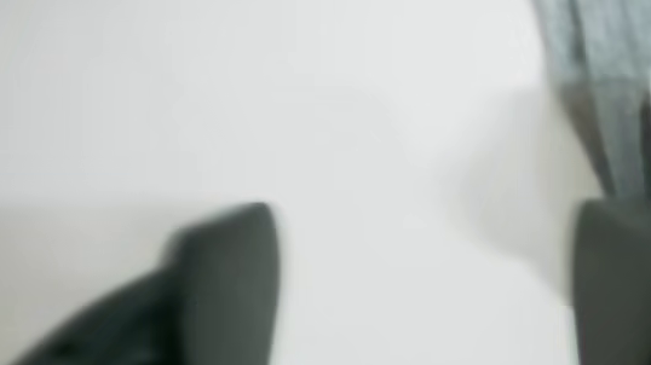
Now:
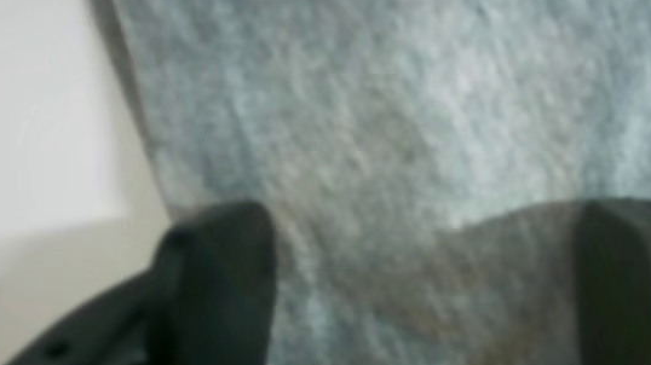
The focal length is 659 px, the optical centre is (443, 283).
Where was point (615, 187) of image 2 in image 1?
out of view
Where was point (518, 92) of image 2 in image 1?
out of view
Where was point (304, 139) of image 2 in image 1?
out of view
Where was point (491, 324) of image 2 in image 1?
out of view
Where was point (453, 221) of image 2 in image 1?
out of view
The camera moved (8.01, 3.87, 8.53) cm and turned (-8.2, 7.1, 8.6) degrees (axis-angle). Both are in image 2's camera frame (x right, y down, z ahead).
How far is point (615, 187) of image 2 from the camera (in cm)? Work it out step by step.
In image 1: out of view, so can't triangulate
Depth by eye ≈ 10.9 cm
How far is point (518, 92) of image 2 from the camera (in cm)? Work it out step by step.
In image 1: out of view, so can't triangulate
Depth by eye ≈ 10.6 cm
